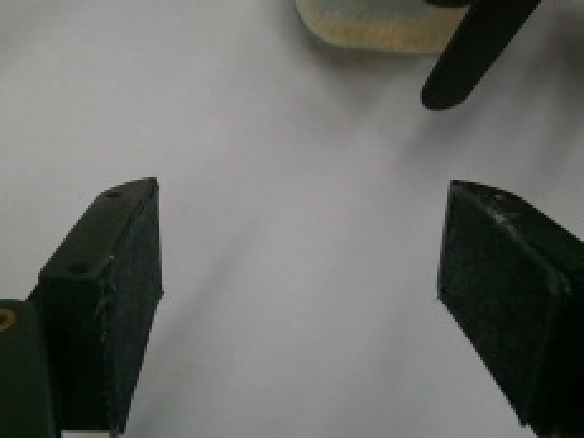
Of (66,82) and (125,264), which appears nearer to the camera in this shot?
(125,264)

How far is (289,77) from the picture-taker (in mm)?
202

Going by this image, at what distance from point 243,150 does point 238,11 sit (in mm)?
61

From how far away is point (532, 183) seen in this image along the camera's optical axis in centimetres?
22.0

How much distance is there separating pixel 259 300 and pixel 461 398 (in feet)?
0.23

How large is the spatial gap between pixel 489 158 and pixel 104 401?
183 millimetres

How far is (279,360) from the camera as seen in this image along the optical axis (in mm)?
160

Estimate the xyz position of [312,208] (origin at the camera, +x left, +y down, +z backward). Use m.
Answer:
(-0.006, -0.003, -0.184)

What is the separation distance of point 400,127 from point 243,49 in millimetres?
65

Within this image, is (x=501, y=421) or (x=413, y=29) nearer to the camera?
(x=501, y=421)

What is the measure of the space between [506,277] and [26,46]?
0.532ft

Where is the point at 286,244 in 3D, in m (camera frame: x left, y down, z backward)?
(0.002, 0.008, -0.175)

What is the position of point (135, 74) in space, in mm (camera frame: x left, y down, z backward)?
(53, -49, -182)

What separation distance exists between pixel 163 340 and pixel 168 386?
1.2cm

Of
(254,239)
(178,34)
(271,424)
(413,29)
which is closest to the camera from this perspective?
(271,424)

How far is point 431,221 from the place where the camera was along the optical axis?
0.20 m

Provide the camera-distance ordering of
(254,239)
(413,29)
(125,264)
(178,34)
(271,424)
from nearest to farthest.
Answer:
(125,264) → (271,424) → (254,239) → (178,34) → (413,29)

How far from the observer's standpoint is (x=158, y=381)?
14.6 cm

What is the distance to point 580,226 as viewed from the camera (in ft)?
0.72

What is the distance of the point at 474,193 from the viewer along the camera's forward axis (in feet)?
0.32

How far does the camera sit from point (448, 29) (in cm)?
22.1

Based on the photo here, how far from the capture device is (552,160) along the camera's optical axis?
228mm
